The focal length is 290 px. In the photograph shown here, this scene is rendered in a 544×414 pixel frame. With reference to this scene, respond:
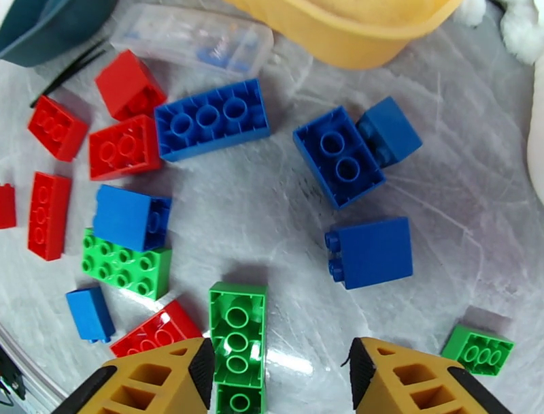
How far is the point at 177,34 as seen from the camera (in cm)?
15.8

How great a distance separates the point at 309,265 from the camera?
17.1 cm

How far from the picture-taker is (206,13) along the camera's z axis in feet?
0.52

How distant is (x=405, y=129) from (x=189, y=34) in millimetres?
148

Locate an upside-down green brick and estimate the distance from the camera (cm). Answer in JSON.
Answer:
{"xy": [236, 333], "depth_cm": 15.7}

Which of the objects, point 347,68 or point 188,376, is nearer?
point 188,376

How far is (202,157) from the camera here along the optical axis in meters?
0.17

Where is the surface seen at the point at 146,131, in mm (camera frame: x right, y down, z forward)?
(-78, -45, 152)

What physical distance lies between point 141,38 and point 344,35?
14.3 centimetres

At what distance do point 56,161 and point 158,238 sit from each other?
0.410 feet

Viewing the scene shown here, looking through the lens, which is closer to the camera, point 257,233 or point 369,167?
point 369,167

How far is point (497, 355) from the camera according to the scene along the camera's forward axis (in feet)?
0.47

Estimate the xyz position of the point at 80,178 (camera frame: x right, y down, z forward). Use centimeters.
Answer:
(-15.1, -2.3, 17.7)

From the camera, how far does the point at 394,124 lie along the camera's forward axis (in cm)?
13.7

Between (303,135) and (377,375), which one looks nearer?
(377,375)

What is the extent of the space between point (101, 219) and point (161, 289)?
57mm

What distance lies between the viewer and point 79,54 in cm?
17.7

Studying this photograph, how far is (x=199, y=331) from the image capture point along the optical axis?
0.17 m
